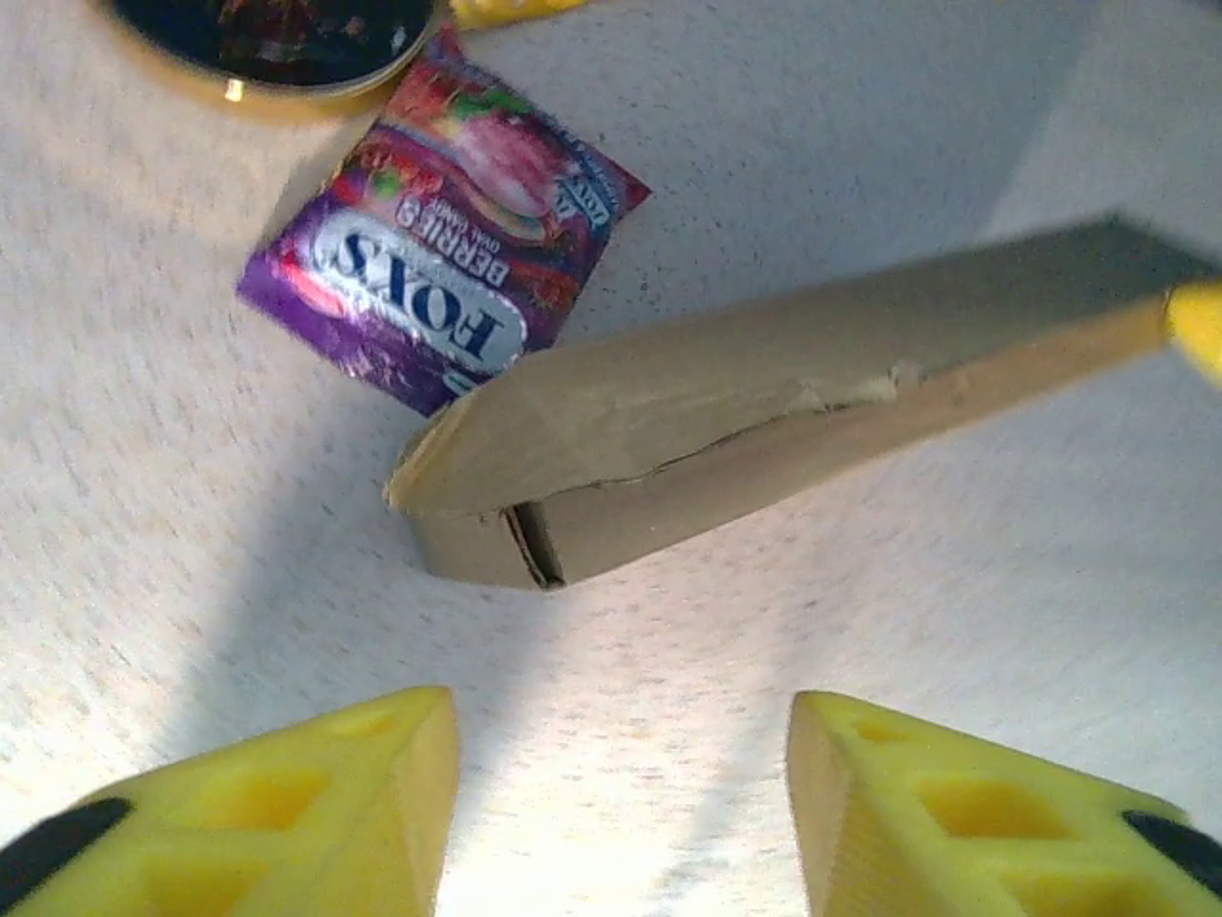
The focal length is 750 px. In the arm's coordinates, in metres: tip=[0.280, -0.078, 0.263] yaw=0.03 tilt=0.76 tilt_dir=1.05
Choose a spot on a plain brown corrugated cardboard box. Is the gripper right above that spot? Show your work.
Plain brown corrugated cardboard box: at (608, 449)
Where the gripper would land: (363, 618)
Gap right in the picture: about 0.025 m
Gap up in the picture: about 0.047 m
Picture right, in the arm's axes = (cos(yaw), sin(yaw)) = (cos(0.03), sin(0.03)) = (1.000, 0.030)
Picture up, in the arm's axes = (-sin(yaw), cos(yaw)) = (-0.030, 1.000)
Move = gap right * picture right + gap up * picture up = 0.025 * (1.000, 0.030) + 0.047 * (-0.030, 1.000) = (0.024, 0.048) m
Target = tip + move = (0.280, -0.078) + (0.024, 0.048) = (0.304, -0.030) m
Distance to move = sqrt(0.024^2 + 0.048^2) = 0.054 m
Lined up (within 0.02 m)? 0.054 >= 0.02, so no
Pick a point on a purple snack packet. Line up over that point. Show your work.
Purple snack packet: at (440, 262)
Where the gripper would land: (363, 618)
Gap right in the picture: about 0.019 m
Gap up in the picture: about 0.153 m
Picture right, in the arm's axes = (cos(yaw), sin(yaw)) = (cos(0.03), sin(0.03)) = (1.000, 0.030)
Picture up, in the arm's axes = (-sin(yaw), cos(yaw)) = (-0.030, 1.000)
Move = gap right * picture right + gap up * picture up = 0.019 * (1.000, 0.030) + 0.153 * (-0.030, 1.000) = (0.014, 0.154) m
Target = tip + move = (0.280, -0.078) + (0.014, 0.154) = (0.294, 0.076) m
Distance to move = sqrt(0.014^2 + 0.154^2) = 0.155 m
Lined up to begin with (within 0.02 m)? 0.155 >= 0.02, so no
